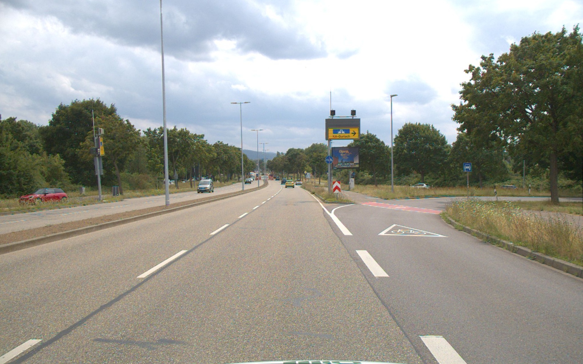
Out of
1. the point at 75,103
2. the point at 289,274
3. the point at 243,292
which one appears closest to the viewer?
the point at 243,292

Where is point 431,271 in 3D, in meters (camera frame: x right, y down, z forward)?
(2.30, 1.50, 8.29)

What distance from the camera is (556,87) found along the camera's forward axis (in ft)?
108

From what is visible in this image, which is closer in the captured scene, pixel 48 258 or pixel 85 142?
pixel 48 258

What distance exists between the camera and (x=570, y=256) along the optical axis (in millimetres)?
9147

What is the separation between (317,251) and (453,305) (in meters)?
4.76

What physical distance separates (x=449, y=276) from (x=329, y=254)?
2.78 m

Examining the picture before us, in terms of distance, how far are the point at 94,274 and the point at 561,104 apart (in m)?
38.7

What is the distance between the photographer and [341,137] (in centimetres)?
3677

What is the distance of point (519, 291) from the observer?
681 centimetres

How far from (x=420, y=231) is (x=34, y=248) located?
34.2ft

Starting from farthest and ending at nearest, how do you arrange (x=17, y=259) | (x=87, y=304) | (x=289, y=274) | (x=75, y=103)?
1. (x=75, y=103)
2. (x=17, y=259)
3. (x=289, y=274)
4. (x=87, y=304)

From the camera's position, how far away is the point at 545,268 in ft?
28.6

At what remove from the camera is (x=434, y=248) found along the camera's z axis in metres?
11.2

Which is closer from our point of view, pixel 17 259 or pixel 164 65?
pixel 17 259

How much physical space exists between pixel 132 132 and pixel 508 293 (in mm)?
53831

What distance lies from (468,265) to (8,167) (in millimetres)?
48197

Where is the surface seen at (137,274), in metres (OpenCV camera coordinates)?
(-2.54, 1.46, 7.83)

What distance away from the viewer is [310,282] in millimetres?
7394

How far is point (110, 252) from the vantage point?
1026 centimetres

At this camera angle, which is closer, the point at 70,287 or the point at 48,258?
the point at 70,287

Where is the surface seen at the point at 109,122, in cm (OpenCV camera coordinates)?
(-2115, -614, 5564)

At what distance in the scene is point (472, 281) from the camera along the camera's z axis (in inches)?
298
